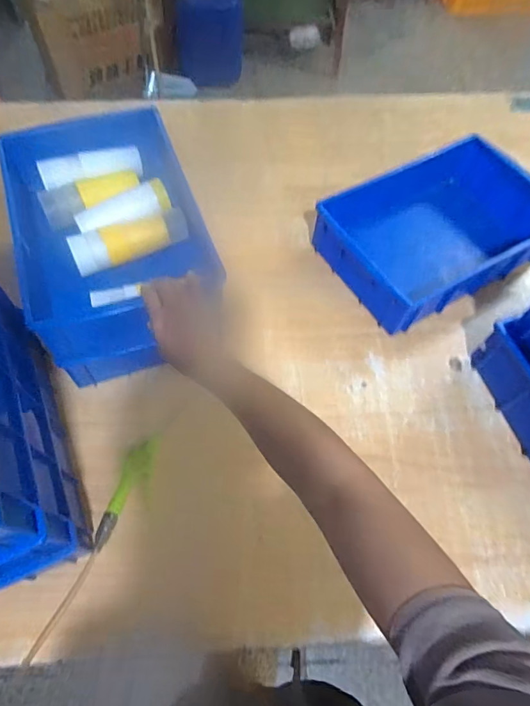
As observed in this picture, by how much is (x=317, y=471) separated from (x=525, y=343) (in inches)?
19.39

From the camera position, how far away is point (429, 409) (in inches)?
29.26

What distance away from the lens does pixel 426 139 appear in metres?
1.136

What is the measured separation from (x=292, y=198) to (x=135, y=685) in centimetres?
95.2

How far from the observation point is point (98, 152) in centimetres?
75.8

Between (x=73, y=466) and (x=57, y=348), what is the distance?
183 mm

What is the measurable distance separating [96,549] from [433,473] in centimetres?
52.8

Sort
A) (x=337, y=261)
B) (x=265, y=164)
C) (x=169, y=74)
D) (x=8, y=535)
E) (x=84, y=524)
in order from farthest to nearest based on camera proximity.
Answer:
(x=169, y=74), (x=265, y=164), (x=337, y=261), (x=84, y=524), (x=8, y=535)

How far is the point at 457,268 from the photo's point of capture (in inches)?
34.92

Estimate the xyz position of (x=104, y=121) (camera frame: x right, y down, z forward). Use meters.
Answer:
(-0.280, -0.390, 0.747)

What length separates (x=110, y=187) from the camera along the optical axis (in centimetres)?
72.6

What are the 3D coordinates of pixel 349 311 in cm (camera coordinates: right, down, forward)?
(15.2, -7.2, 83.2)

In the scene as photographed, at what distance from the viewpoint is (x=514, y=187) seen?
3.044 ft

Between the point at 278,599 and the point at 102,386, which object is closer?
the point at 278,599

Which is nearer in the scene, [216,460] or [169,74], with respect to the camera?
[216,460]

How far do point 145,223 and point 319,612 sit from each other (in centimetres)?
63.6

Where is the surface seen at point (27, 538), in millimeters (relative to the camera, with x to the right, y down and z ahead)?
(-242, 190, 399)

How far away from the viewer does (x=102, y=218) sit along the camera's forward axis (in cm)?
71.2

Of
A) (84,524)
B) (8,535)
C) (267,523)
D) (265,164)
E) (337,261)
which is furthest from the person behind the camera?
(265,164)

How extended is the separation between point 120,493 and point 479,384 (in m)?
0.630

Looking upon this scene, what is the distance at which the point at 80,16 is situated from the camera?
2226mm

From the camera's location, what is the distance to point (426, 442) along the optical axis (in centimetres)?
71.3
